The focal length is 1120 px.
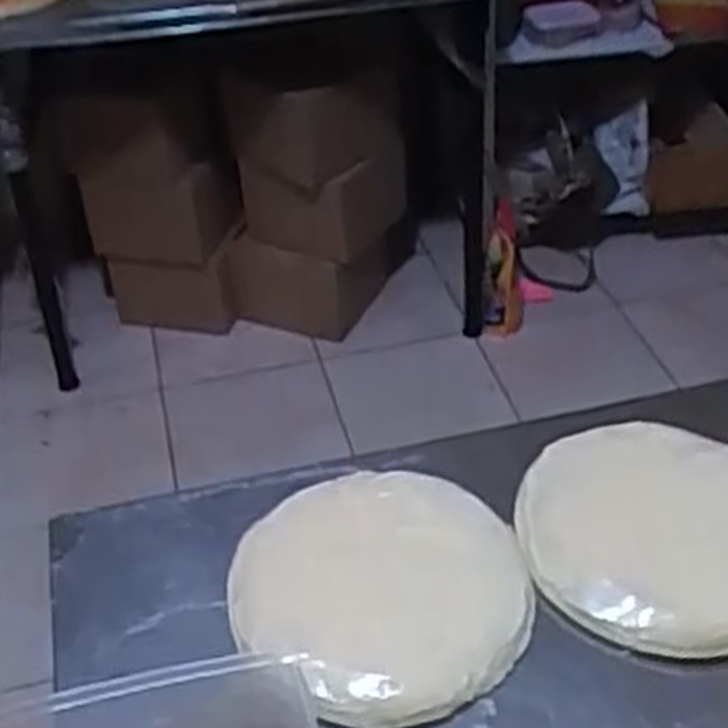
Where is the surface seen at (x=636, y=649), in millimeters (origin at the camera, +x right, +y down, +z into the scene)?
(173, 181, 721)

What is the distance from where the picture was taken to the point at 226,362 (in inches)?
83.64

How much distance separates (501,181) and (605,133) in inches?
12.51

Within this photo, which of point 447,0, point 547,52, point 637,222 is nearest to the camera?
point 447,0

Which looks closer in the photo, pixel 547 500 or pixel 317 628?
pixel 317 628

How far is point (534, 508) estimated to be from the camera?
31.74 inches

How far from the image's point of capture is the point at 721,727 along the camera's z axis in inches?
26.80

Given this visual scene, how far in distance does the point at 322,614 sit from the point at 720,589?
25.5 cm

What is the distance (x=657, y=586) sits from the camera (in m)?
0.730

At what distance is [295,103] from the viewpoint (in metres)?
1.798

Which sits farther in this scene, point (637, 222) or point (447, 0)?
point (637, 222)

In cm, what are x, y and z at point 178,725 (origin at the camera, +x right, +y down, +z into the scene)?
(-11.3, 22.0, 69.0)

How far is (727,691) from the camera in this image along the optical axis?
70.0cm

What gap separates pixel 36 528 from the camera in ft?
5.924

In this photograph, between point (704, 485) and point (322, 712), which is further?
point (704, 485)

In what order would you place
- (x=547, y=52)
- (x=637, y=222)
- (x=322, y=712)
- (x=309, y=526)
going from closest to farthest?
(x=322, y=712), (x=309, y=526), (x=547, y=52), (x=637, y=222)

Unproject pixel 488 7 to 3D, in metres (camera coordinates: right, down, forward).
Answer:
(0.184, -0.525, 1.628)

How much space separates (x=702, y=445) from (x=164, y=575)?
0.400 m

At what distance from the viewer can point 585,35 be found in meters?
2.048

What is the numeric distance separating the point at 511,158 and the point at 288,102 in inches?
26.08

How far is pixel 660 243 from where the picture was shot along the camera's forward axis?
2338 mm

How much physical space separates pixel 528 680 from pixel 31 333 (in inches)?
62.03

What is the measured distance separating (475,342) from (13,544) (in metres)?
0.886
